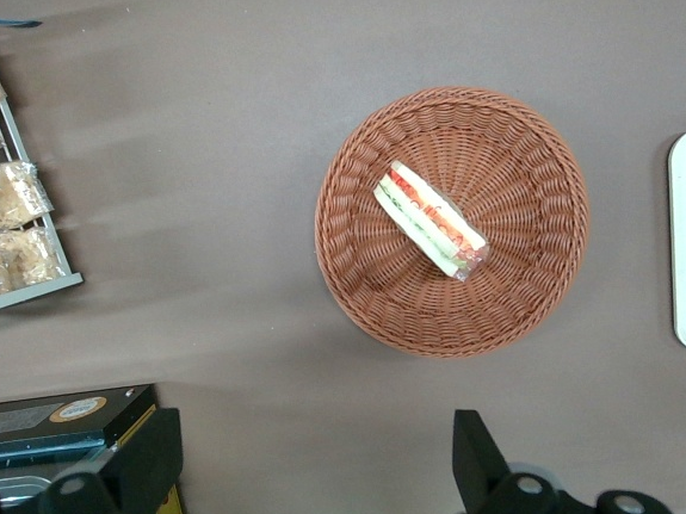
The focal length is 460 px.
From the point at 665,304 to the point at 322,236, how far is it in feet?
1.392

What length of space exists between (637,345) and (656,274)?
90 millimetres

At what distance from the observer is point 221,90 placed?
0.546 m

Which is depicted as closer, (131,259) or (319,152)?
(319,152)

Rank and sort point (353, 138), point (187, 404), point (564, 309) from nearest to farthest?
point (353, 138) < point (564, 309) < point (187, 404)

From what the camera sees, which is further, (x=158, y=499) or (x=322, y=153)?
(x=322, y=153)

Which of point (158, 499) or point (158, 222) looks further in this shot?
point (158, 222)

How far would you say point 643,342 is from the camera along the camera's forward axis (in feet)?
1.831

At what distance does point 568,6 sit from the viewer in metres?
0.506

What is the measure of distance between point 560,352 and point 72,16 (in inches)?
27.73

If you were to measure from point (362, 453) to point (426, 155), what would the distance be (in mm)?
391

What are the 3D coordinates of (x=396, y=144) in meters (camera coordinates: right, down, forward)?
(0.061, -0.127, 0.528)

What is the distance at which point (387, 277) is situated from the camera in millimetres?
554

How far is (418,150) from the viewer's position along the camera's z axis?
0.526 m

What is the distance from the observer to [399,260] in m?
0.549

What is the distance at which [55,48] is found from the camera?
551mm

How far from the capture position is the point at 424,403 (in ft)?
1.934

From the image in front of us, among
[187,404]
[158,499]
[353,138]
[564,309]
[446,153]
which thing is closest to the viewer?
[158,499]

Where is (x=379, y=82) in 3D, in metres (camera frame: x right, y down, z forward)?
(0.043, -0.199, 0.532)

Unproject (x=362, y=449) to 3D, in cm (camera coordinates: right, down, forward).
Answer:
(2.5, 25.5, 60.5)

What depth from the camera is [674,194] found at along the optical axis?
52.2cm

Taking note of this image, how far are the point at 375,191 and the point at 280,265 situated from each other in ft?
0.492

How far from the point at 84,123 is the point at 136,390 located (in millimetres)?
333
